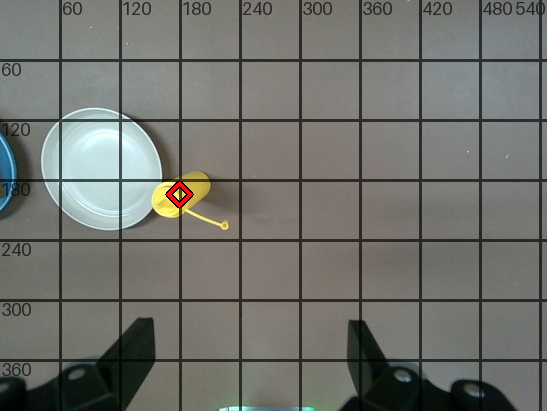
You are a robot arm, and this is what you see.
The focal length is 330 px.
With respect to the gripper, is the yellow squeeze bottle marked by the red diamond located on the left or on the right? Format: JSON {"estimate": "left"}
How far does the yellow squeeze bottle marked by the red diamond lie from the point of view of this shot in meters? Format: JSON {"estimate_m": 0.406}
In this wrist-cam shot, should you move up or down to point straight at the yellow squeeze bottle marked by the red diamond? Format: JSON {"estimate": "up"}
